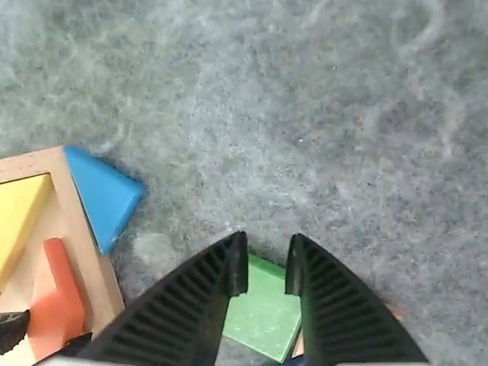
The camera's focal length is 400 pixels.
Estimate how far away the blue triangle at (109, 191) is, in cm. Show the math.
Actual size ≈ 2.6 cm
Edges: (81, 202), (139, 181)
Size in the image = √((139 - 81)² + (202 - 181)²) = 62 px
Depth = focal length · actual size / size in the image = 400 · 2.6 / 62 = 16.8 cm
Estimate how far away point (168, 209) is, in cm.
17.2
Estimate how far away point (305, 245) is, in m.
0.124
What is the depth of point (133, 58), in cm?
16.0
